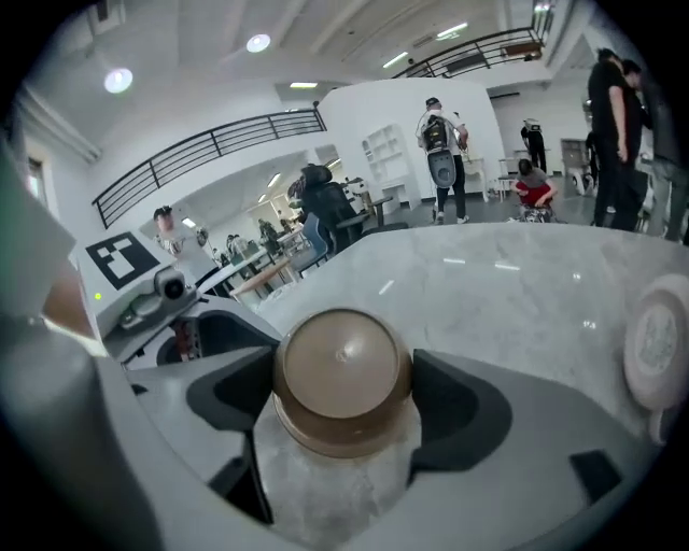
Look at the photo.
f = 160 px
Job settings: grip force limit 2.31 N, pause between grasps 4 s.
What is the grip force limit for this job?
2.31 N
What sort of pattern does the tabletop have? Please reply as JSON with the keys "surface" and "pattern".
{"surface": "tabletop", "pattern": "marbled"}
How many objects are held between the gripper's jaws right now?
There is one object held between the jaws.
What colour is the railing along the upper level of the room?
The railing is black.
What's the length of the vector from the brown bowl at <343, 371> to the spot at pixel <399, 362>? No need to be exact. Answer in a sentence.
I'd say 3 centimeters.
